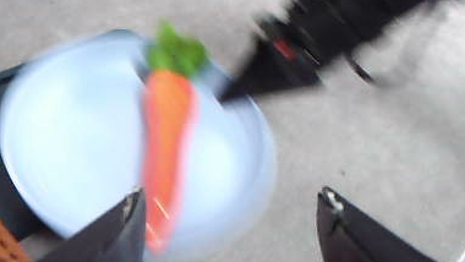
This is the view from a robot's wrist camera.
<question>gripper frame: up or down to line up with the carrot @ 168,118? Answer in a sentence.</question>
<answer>For pointing at the carrot @ 168,118, the required vertical shift in the gripper frame is down.</answer>
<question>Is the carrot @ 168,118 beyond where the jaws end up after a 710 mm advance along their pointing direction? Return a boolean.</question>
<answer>false</answer>
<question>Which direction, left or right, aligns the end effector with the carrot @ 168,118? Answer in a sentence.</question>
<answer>Relative to the end effector, the carrot @ 168,118 falls on the left.</answer>
